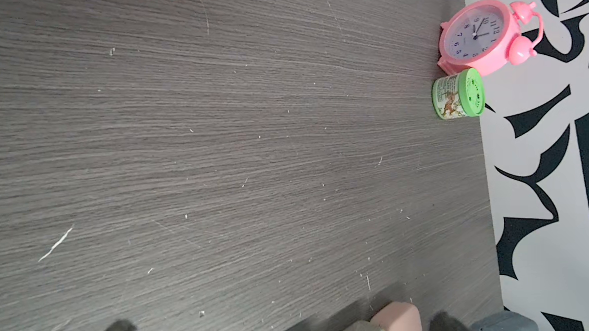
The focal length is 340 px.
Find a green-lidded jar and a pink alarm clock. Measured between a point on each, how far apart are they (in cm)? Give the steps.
Green-lidded jar: pixel (456, 90), depth ~ 50.4 cm
Pink alarm clock: pixel (483, 42), depth ~ 50.7 cm
Gap across the image ~ 8.0 cm
Depth gap = 50.7 - 50.4 = 0.3 cm
Distance = sqrt(gap across the image**2 + depth gap**2) = sqrt(8.0**2 + 0.3**2) = 8.0 cm
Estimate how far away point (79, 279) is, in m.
0.212
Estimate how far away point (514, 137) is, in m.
0.660
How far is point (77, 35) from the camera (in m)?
0.225
